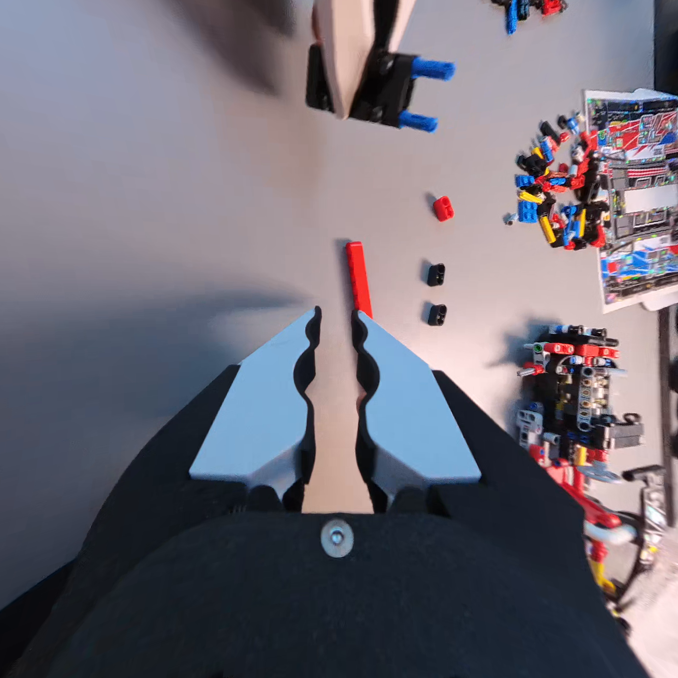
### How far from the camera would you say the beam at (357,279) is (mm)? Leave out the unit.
169

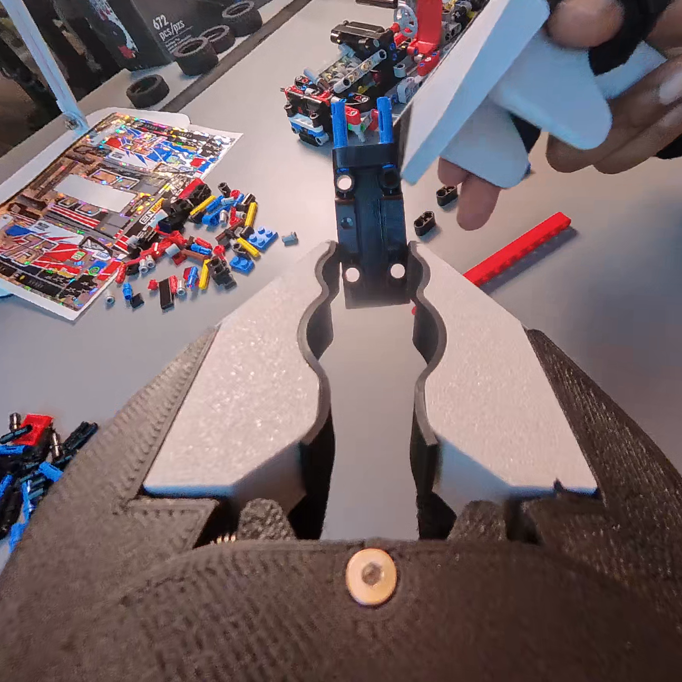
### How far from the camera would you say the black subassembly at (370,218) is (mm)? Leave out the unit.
145

